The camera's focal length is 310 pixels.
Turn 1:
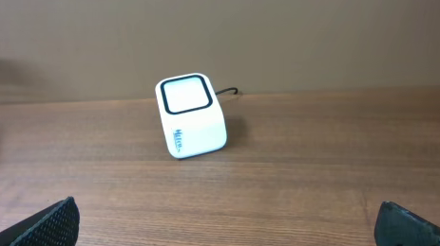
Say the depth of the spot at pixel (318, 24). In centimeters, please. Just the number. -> 54
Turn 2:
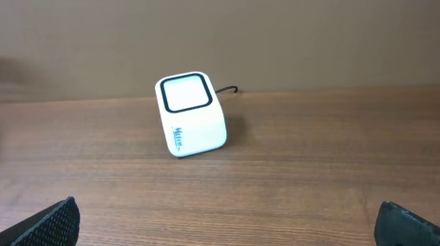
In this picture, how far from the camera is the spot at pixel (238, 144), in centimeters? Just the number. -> 47
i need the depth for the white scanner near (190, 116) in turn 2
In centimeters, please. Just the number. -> 44
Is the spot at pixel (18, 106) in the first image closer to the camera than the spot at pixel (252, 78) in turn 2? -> no
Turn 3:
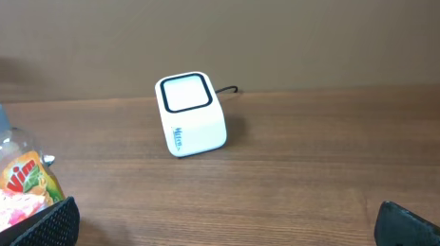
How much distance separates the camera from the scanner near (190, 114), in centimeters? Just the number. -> 45
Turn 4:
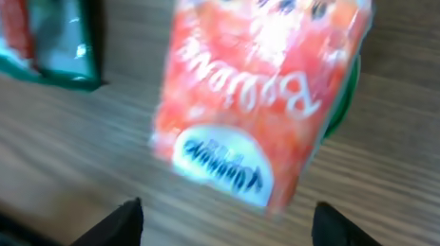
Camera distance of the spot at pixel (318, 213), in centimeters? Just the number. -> 9
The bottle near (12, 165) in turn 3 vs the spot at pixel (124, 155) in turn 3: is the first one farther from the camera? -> no
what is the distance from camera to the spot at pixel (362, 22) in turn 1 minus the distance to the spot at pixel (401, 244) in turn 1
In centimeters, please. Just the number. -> 44
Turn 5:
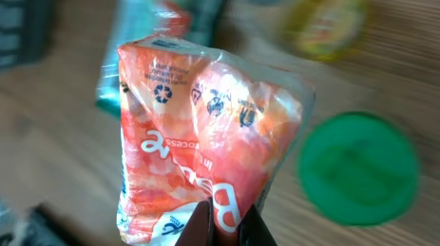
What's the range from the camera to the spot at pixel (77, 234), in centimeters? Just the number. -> 46
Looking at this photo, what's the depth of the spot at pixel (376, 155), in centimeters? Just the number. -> 16
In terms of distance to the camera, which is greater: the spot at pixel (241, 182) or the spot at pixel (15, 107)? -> spot at pixel (15, 107)
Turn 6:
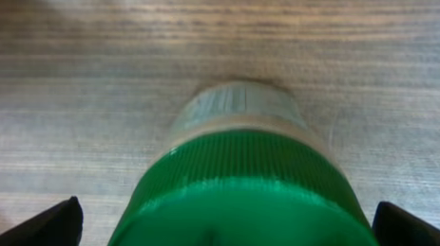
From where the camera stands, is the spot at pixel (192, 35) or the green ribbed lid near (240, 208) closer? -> green ribbed lid near (240, 208)
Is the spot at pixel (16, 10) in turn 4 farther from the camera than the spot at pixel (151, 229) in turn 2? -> no
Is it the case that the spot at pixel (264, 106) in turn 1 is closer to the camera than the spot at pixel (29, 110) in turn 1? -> yes
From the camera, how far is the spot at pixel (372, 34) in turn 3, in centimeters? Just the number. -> 53
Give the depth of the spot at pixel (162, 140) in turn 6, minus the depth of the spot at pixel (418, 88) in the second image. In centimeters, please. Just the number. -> -40
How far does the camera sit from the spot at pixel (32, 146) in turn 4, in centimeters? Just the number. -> 33
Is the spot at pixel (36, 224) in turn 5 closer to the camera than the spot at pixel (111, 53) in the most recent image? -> no
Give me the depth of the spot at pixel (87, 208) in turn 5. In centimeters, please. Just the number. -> 44
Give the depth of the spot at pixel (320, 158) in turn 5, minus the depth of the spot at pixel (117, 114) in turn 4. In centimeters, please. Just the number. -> -9
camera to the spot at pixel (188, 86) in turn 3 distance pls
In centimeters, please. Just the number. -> 49
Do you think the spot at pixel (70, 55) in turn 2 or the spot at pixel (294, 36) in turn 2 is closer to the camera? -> spot at pixel (294, 36) in turn 2
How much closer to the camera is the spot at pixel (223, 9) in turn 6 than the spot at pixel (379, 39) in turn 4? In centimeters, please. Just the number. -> 4
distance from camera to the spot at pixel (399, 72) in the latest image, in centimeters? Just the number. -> 13
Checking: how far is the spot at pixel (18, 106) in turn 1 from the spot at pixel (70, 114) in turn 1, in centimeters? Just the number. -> 19
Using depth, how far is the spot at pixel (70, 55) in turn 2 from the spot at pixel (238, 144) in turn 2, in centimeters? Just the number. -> 44
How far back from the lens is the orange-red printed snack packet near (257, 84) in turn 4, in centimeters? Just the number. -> 9
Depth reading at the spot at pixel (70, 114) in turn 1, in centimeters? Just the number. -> 67
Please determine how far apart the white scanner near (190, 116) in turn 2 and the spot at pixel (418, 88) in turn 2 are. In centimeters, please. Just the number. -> 42
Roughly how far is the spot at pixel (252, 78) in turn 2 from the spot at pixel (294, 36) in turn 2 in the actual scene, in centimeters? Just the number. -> 12
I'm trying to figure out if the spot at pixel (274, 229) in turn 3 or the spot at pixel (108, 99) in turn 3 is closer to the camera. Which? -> spot at pixel (274, 229) in turn 3
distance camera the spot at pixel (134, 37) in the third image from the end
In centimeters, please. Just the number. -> 23
